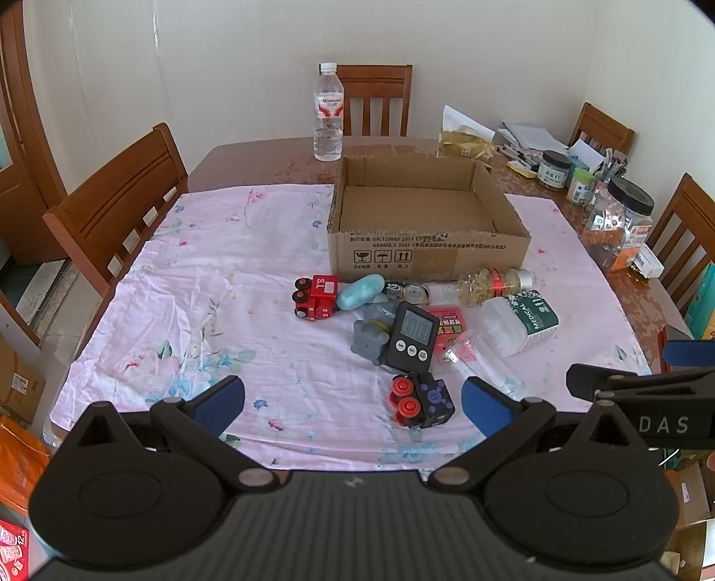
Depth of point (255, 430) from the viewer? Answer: The depth is 0.283 meters.
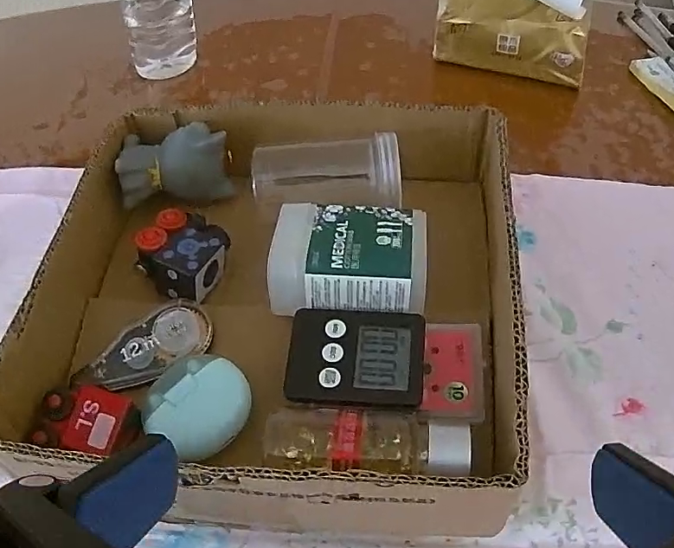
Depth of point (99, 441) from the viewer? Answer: The depth is 0.295 meters.
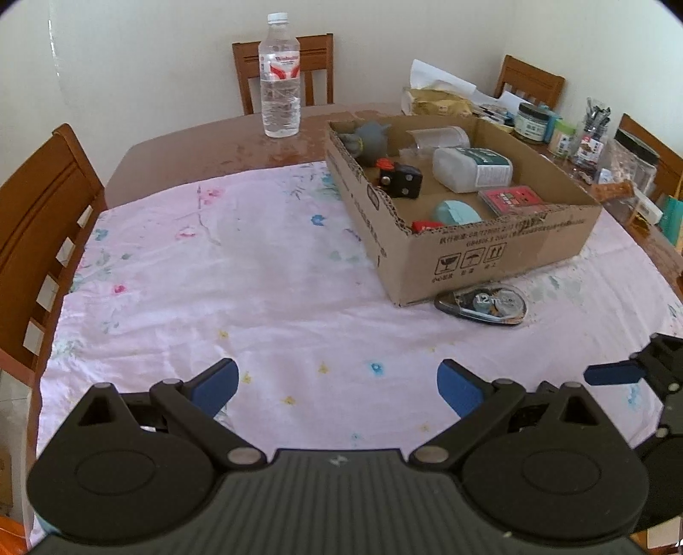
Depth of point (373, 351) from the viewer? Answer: The depth is 0.226 meters.
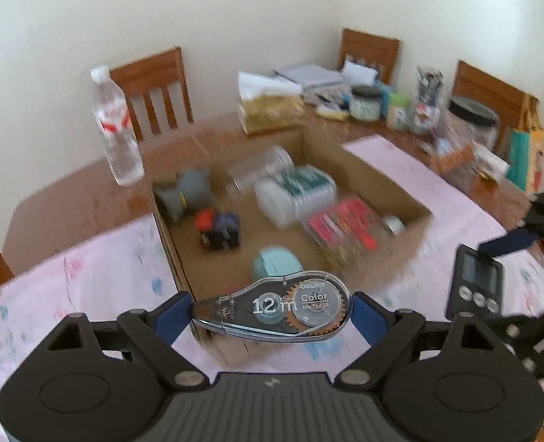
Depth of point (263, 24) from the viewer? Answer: The depth is 1.124 meters.
